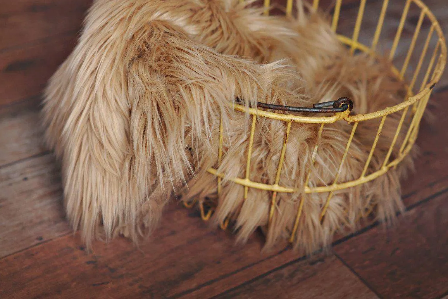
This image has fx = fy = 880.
Tell me the distance between the basket wire rod located at 304,185 and the fur draped over basket located at 192,89.
a) 60 cm
b) 29 cm
c) 14 cm
c
What distance is the basket wire rod located at 304,185 from the camera at?
a) 51 cm
b) 132 cm
c) 82 cm
c
Depth to the fur draped over basket located at 192,89, please.
a) 38 cm
b) 78 cm
b
